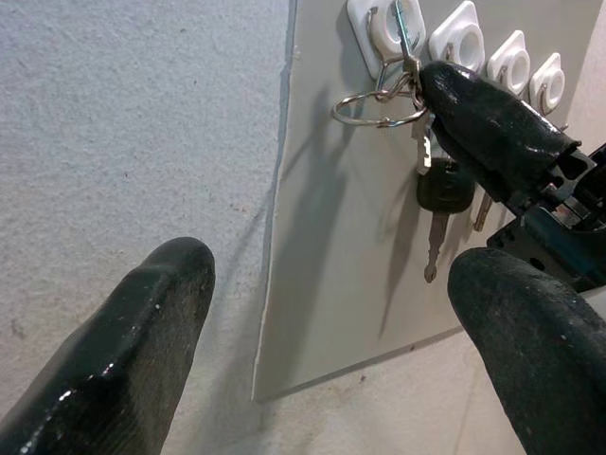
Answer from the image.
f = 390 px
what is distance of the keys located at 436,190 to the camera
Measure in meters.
0.228 meters
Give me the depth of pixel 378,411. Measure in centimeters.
29.9 centimeters
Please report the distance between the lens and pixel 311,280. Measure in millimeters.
210 millimeters
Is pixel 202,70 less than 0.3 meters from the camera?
yes
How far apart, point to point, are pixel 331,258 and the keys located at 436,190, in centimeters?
7.6 centimeters
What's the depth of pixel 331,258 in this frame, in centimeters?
21.4 centimeters
